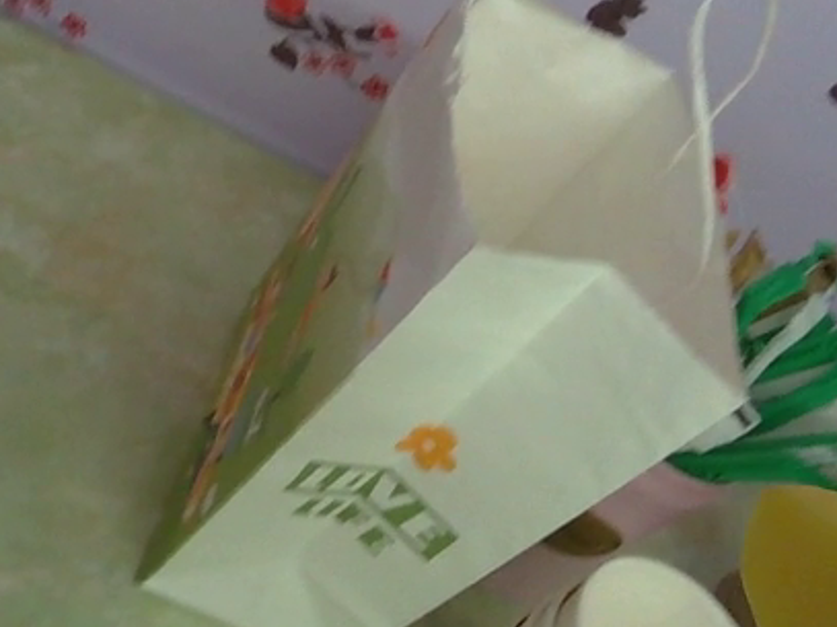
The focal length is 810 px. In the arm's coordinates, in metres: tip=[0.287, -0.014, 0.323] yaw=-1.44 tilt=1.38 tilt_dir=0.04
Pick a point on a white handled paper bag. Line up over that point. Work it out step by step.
White handled paper bag: pixel (486, 334)
Spot straight below the gripper: below the image
Gap right in the image ≈ 0.091 m
Gap up in the image ≈ 0.119 m
Image right, in the arm's axes = (cos(yaw), sin(yaw)) = (cos(-1.44), sin(-1.44)) = (0.130, -0.991)
Image up, in the arm's axes = (-sin(yaw), cos(yaw)) = (0.991, 0.130)
Move = gap right × image right + gap up × image up = 0.091 × (0.130, -0.991) + 0.119 × (0.991, 0.130) = (0.130, -0.075) m
Goal = tip + move = (0.287, -0.014) + (0.130, -0.075) = (0.417, -0.089) m
Distance to move = √(0.130² + (-0.075)²) = 0.150 m
Already lined up (within 0.02 m)? 0.150 ≥ 0.02, so no
